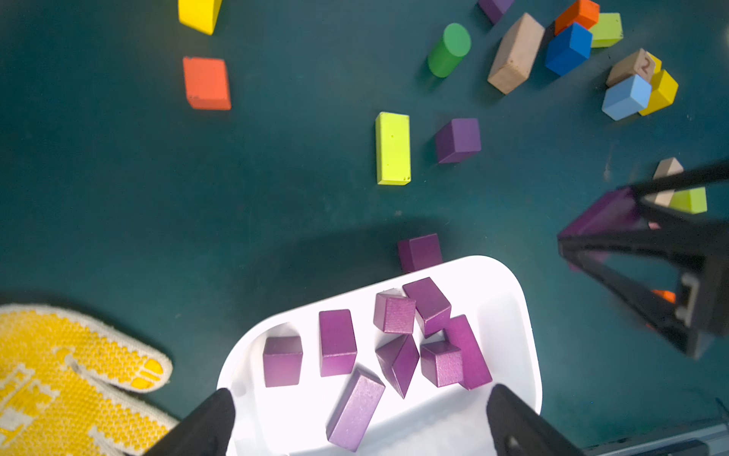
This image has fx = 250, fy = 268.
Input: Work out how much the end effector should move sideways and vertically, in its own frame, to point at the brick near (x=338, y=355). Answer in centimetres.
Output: The sideways and vertical offset from the gripper's axis to the brick near (x=338, y=355) is 1.8cm left and 8.2cm down.
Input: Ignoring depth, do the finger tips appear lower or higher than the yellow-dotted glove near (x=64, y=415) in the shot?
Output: The finger tips are higher in the shot.
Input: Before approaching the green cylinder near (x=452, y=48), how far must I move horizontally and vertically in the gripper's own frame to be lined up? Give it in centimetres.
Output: The alignment correction needed for the green cylinder near (x=452, y=48) in gripper coordinates is 8.7cm right and 13.5cm up.
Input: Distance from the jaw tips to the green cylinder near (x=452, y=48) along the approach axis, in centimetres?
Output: Around 23.0cm to go.
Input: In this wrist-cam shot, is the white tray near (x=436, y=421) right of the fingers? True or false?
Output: True.
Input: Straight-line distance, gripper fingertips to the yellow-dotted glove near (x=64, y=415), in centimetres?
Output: The fingertips are 23.9cm from the yellow-dotted glove near (x=64, y=415).
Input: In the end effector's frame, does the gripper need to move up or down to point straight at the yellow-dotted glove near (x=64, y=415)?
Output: To aim directly at the yellow-dotted glove near (x=64, y=415), the end effector must shift, in its own frame, down.
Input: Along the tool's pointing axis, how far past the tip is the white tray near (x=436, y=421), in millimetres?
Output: 90mm along the approach axis.
